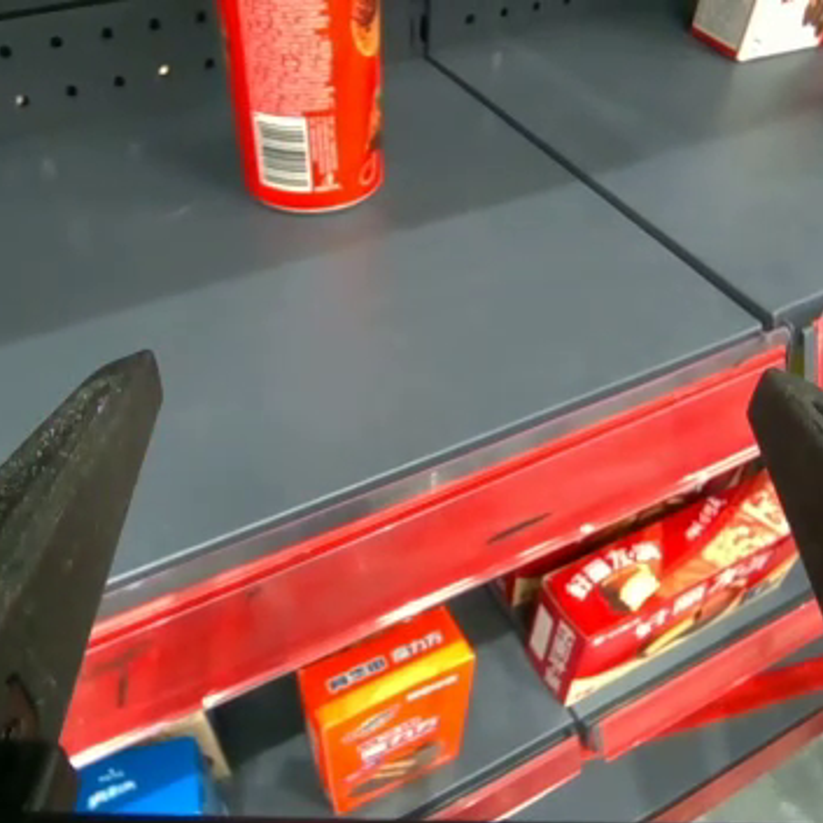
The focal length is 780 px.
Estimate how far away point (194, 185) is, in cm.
36.7
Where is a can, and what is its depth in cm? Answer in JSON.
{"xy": [304, 43], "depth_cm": 29.1}
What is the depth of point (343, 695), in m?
0.454
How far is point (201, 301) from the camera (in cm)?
30.9
